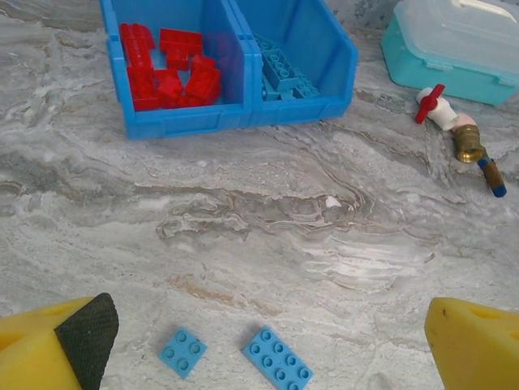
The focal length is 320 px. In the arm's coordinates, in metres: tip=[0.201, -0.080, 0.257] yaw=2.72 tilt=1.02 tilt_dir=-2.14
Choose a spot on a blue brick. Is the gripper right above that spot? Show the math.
Blue brick: at (184, 349)
Where the gripper would land: (209, 368)
Error right in the picture ≈ -0.025 m
Error up in the picture ≈ 0.014 m
Picture right, in the arm's axes = (cos(yaw), sin(yaw)) = (cos(2.72), sin(2.72)) = (-0.912, 0.409)
Picture up, in the arm's axes = (-sin(yaw), cos(yaw)) = (-0.409, -0.912)
Move = error right * picture right + error up * picture up = -0.025 * (-0.912, 0.409) + 0.014 * (-0.409, -0.912) = (0.017, -0.023) m
Target = tip + move = (0.201, -0.080) + (0.017, -0.023) = (0.218, -0.103) m
Length of the move = sqrt(0.017^2 + (-0.023)^2) = 0.029 m
Lined up (within 0.02 m)? 0.029 >= 0.02, so no
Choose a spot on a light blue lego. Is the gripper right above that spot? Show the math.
Light blue lego: at (278, 71)
Where the gripper would land: (209, 368)
Error right in the picture ≈ 0.061 m
Error up in the picture ≈ 0.375 m
Picture right, in the arm's axes = (cos(yaw), sin(yaw)) = (cos(2.72), sin(2.72)) = (-0.912, 0.409)
Picture up, in the arm's axes = (-sin(yaw), cos(yaw)) = (-0.409, -0.912)
Move = error right * picture right + error up * picture up = 0.061 * (-0.912, 0.409) + 0.375 * (-0.409, -0.912) = (-0.209, -0.317) m
Target = tip + move = (0.201, -0.080) + (-0.209, -0.317) = (-0.008, -0.397) m
Length of the move = sqrt((-0.209)^2 + (-0.317)^2) = 0.380 m
Lined up (within 0.02 m)? 0.380 >= 0.02, so no
